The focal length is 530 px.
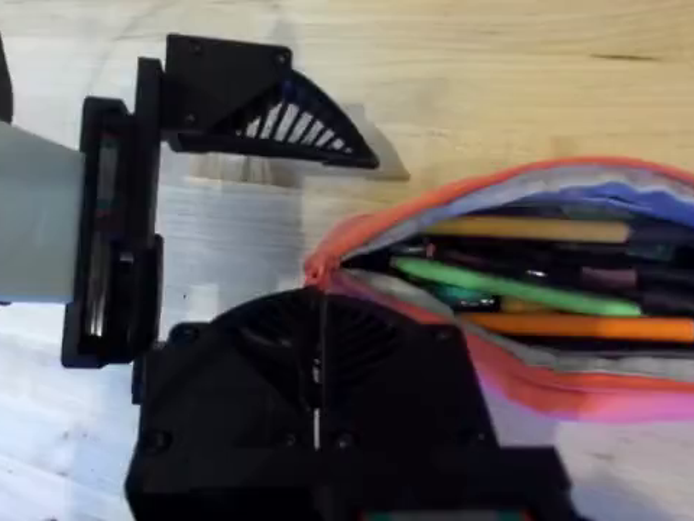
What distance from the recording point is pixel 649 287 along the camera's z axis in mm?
246

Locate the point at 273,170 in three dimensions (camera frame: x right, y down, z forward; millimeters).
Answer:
(-47, -59, 340)

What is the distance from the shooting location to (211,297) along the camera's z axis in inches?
13.69

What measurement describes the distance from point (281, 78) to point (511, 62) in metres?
0.151

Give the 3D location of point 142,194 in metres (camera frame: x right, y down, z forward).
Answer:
(-0.076, -0.025, 0.192)

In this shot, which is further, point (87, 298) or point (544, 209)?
point (544, 209)

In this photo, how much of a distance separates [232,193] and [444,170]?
137mm

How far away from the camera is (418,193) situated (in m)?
0.317

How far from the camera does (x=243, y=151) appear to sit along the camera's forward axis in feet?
0.802

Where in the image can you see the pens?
[537, 275]

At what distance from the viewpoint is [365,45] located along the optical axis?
0.327 meters

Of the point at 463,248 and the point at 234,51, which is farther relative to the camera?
the point at 463,248

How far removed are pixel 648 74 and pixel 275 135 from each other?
0.201 meters

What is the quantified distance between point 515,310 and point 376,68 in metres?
0.167

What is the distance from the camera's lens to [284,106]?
235mm

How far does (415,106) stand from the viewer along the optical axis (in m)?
0.319

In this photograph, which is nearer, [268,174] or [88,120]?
[88,120]

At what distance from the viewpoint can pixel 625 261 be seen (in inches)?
9.90
